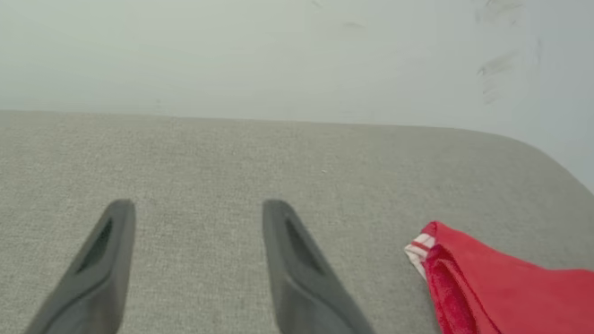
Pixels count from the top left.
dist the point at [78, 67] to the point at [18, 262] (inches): 16.9
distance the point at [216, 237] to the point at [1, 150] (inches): 9.7
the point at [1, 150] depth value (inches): 15.0
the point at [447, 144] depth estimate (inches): 20.1
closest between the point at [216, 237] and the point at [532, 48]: point at [216, 237]
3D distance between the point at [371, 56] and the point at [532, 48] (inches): 8.4
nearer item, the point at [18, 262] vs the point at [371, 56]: point at [18, 262]
